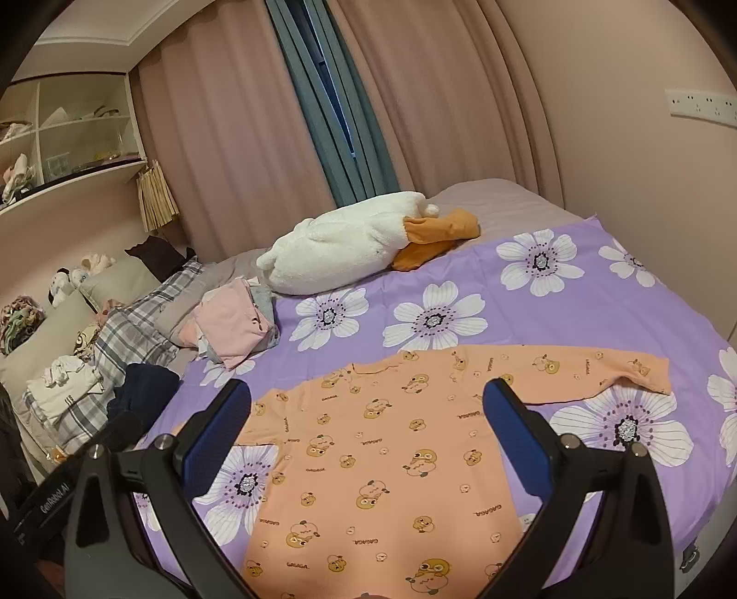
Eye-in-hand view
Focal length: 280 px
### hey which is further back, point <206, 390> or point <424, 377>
point <206, 390>

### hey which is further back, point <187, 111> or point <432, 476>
point <187, 111>

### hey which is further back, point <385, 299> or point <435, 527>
point <385, 299>

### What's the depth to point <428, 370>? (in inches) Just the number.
19.1

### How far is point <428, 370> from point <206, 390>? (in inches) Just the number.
23.4

